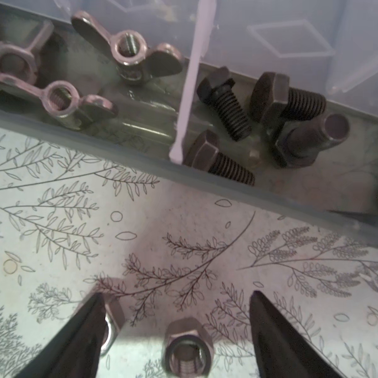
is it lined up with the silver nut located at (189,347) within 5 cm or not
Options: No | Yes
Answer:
Yes
